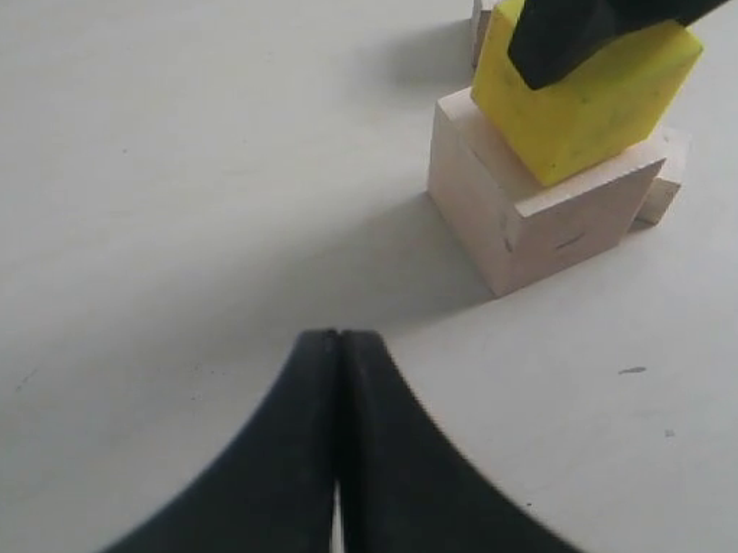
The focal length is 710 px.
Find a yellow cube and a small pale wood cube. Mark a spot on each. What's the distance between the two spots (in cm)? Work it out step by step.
Yellow cube: at (566, 126), depth ≈ 28.0 cm
Small pale wood cube: at (522, 230), depth ≈ 32.7 cm
Gap across the image ≈ 4.4 cm
Depth gap = 32.7 - 28.0 = 4.7 cm
Distance = sqrt(gap across the image^2 + depth gap^2) = sqrt(4.4^2 + 4.7^2) = 6.4 cm
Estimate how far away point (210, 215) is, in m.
0.420
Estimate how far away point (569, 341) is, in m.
0.366
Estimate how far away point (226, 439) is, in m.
0.344
